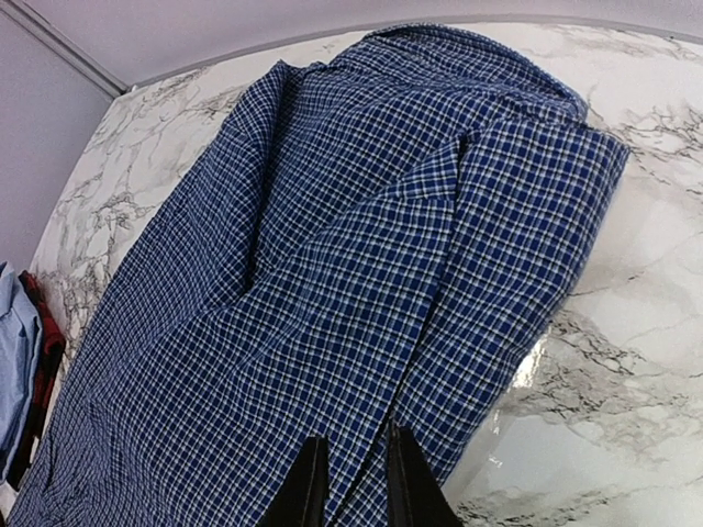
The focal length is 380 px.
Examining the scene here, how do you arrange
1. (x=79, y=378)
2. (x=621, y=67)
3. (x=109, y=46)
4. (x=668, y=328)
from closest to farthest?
(x=668, y=328), (x=621, y=67), (x=79, y=378), (x=109, y=46)

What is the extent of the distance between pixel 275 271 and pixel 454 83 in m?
0.144

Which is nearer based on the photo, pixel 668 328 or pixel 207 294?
pixel 668 328

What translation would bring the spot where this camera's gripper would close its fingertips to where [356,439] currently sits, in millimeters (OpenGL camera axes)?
(5, -24, -54)

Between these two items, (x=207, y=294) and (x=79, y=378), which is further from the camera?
(x=79, y=378)

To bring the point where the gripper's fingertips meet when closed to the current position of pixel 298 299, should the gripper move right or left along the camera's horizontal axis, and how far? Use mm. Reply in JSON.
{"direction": "left", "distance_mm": 23}

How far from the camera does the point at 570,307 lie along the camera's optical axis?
14.4 centimetres

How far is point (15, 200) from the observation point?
47.4cm

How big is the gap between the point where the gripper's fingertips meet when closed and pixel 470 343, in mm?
69

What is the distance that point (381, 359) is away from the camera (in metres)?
0.154

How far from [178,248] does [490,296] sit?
21.8 cm

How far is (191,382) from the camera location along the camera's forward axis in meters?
0.186

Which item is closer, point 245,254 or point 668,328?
point 668,328

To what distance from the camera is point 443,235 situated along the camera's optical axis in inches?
6.03

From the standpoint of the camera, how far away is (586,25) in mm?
191

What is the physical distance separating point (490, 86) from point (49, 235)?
61.3cm

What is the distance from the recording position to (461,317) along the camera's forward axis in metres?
0.147

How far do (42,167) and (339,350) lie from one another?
662 mm

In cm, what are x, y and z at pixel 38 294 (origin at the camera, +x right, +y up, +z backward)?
(-40.7, -4.5, -39.2)

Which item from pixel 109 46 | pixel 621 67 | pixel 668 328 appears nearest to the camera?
pixel 668 328

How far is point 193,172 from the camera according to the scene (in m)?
0.285

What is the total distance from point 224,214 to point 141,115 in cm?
33.8

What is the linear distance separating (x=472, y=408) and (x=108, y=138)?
583 mm

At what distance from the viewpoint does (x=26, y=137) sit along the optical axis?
1.544 feet

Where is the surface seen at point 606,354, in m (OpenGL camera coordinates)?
(0.112, -0.039, -0.129)

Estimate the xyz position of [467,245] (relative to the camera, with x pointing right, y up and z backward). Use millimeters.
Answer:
(52, 6, -151)

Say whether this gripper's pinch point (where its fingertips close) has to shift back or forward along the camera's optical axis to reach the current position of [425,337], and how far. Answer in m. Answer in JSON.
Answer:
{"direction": "forward", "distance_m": 0.061}
